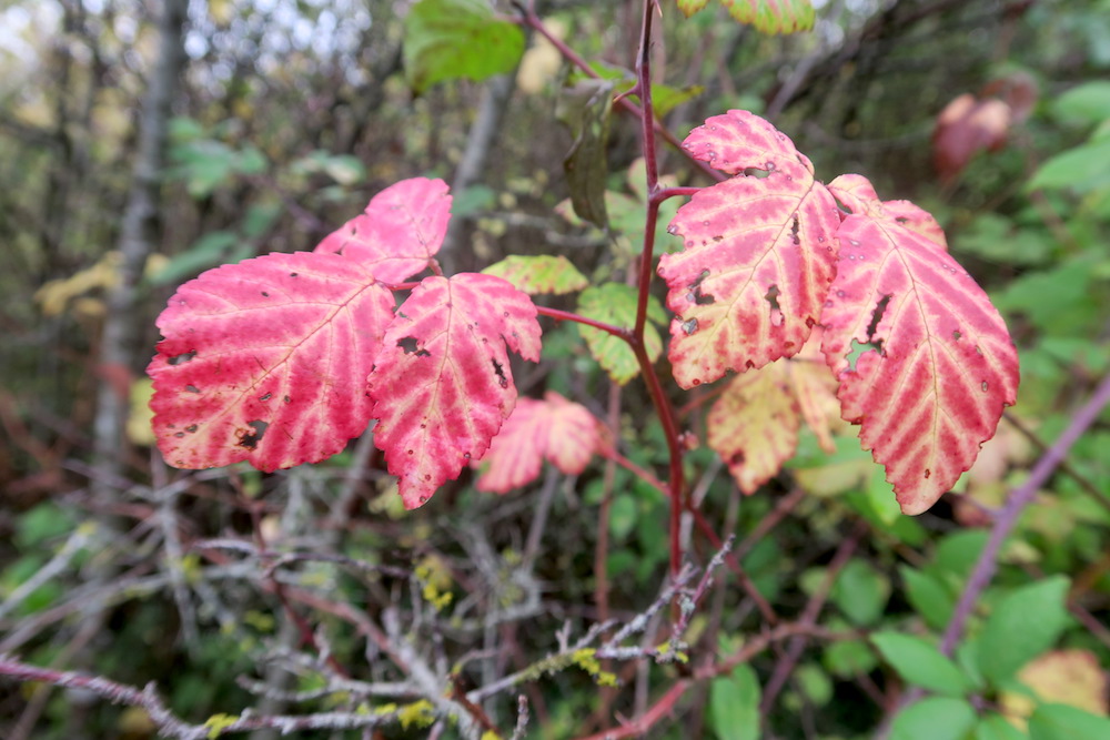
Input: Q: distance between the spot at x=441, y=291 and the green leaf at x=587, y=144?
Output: 0.057 m
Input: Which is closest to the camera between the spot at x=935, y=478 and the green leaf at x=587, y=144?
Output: the spot at x=935, y=478
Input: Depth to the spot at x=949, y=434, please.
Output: 0.117 m
